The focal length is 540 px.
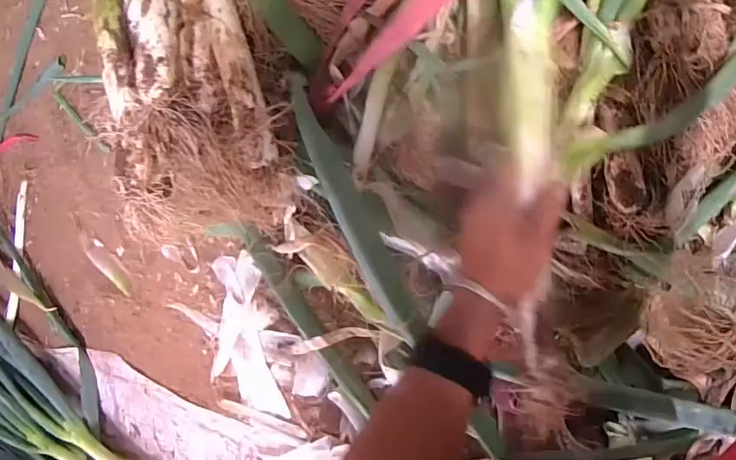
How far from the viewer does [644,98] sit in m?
0.425

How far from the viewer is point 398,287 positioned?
1.584ft

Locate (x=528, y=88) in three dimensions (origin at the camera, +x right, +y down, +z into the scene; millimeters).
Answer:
(121, -111, 389)

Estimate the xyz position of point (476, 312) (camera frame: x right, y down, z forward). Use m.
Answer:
(0.074, 0.057, 0.359)

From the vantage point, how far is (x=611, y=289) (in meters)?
0.506

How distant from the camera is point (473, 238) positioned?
1.274 feet

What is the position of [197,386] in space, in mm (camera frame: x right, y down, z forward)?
(-262, 222, 740)

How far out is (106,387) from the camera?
0.818 meters

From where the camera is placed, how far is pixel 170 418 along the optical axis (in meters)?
0.771

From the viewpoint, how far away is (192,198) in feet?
1.438

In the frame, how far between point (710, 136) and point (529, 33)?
0.217 m

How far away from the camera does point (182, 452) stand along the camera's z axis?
777mm

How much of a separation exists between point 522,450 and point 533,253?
0.192 metres

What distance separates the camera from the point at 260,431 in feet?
2.351
